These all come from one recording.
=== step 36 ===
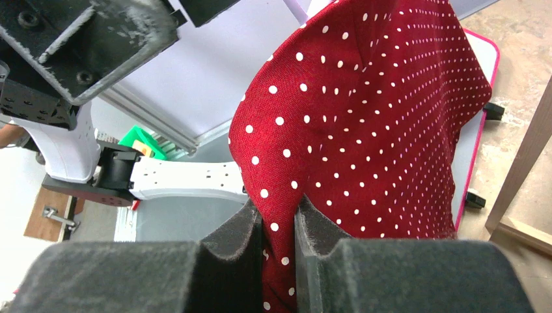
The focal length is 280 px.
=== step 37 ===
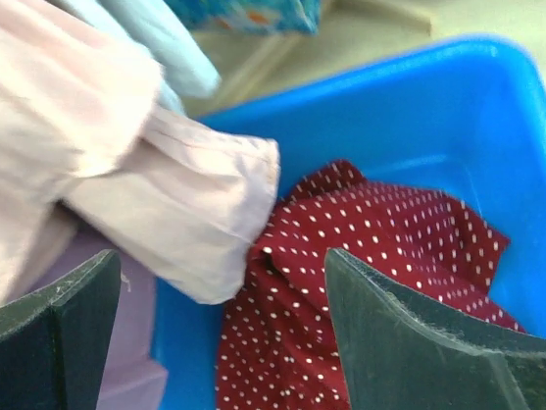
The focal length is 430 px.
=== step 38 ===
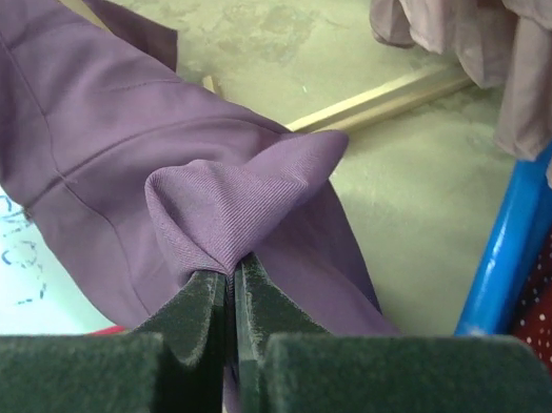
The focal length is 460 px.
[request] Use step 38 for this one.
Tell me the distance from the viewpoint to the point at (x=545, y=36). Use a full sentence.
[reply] Looking through the camera, the point at (x=545, y=36) is about 212 millimeters away.
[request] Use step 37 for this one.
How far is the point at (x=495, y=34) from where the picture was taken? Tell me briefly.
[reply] The scene depth at the point at (x=495, y=34) is 462 millimeters.
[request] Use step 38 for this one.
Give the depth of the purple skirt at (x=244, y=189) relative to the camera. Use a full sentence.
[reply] From the lens, the purple skirt at (x=244, y=189) is about 133 millimeters away.
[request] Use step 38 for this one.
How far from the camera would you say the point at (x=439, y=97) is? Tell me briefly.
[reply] The point at (x=439, y=97) sits 457 millimeters from the camera.
